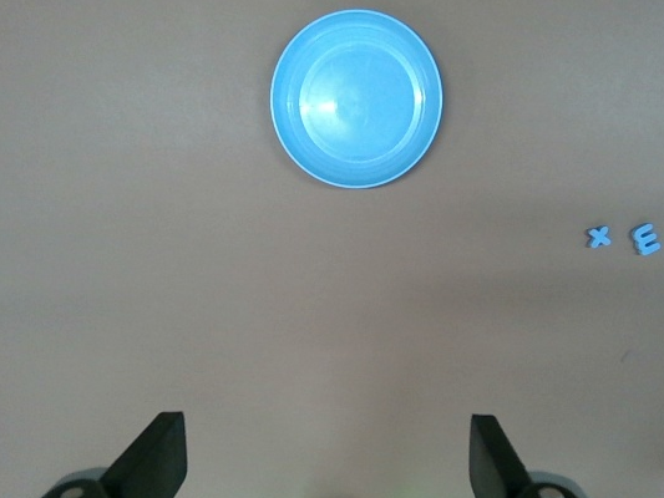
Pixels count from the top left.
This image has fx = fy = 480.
The estimated depth of the sky blue plate at column 356, row 98 from the camera is 0.58 metres.
Looking through the camera, the surface at column 162, row 169 is about 0.63 metres away.
The surface at column 390, row 110 is at a depth of 0.58 metres.
The camera is separated from the surface at column 81, row 14 by 0.60 metres.
Going straight from the sky blue plate at column 356, row 98 to the surface at column 596, row 386 covers 0.50 metres.
From where the picture was taken, the surface at column 188, row 232 is about 0.64 metres away.
Along the camera's viewing axis, the surface at column 596, row 386 is 0.64 metres out.
